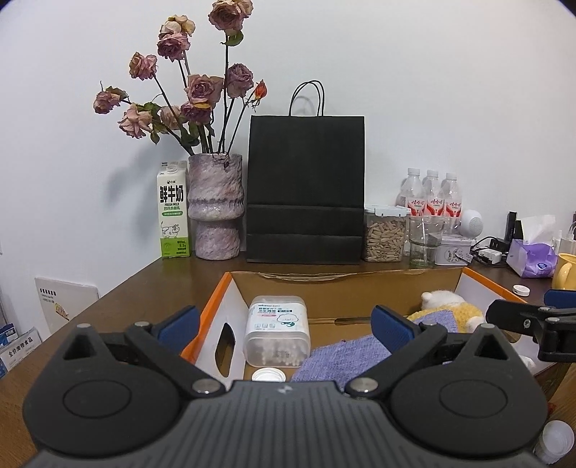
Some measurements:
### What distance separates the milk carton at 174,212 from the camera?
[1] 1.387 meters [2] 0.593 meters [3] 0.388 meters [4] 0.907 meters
[2]

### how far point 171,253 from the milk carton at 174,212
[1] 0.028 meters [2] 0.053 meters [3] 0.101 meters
[3]

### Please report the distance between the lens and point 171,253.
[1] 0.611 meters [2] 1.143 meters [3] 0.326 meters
[1]

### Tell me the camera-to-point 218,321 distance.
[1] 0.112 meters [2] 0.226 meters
[2]

